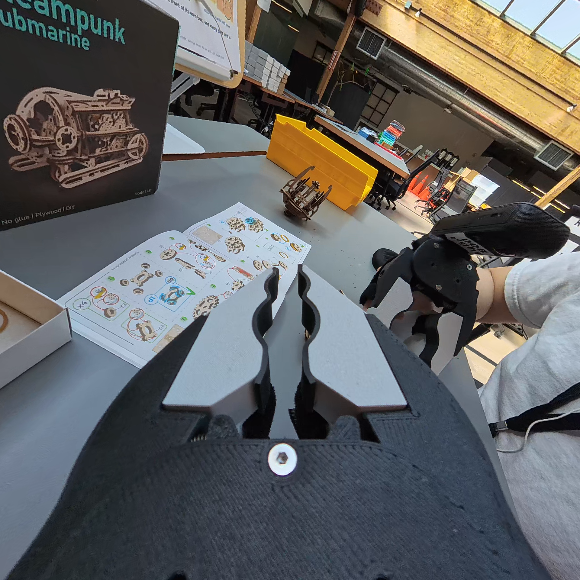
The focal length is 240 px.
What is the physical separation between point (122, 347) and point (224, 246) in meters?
0.165

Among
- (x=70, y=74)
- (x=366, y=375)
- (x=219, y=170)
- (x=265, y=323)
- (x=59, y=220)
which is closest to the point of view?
(x=366, y=375)

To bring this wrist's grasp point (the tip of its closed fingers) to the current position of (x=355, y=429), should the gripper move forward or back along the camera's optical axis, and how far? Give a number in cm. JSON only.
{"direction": "back", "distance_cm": 9.4}

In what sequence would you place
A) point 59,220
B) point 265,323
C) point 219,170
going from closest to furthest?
point 265,323, point 59,220, point 219,170

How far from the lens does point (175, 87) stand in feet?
1.393

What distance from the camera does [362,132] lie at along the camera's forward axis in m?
3.049

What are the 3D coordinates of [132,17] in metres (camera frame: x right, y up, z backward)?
(-0.119, 0.205, -0.183)

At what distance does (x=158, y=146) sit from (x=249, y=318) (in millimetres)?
285

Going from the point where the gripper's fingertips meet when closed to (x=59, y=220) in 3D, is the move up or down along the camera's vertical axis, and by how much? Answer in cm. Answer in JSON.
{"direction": "up", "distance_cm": 4.9}

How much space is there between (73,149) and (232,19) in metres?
0.386

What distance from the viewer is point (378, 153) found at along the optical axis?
1.657 meters

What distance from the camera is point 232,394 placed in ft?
0.219

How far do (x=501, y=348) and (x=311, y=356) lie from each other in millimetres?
3156

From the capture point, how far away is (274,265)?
12.51 inches

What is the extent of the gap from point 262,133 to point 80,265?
4191 millimetres

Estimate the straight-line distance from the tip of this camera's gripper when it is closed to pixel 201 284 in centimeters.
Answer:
11.0

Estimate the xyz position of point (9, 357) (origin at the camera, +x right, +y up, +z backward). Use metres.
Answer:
(-0.140, -0.034, -0.122)

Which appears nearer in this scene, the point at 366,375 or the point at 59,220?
the point at 366,375

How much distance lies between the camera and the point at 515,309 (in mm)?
386

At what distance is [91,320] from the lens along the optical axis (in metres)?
0.173

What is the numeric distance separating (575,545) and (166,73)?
0.540m

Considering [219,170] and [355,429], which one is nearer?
[355,429]

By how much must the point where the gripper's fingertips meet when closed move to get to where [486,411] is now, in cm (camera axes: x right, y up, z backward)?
(26.2, -17.7, -17.2)

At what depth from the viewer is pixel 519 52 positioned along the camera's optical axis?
4802mm

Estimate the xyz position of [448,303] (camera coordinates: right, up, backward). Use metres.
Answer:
(0.159, -0.014, -0.243)

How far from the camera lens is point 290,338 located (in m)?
0.249

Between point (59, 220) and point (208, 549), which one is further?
point (59, 220)
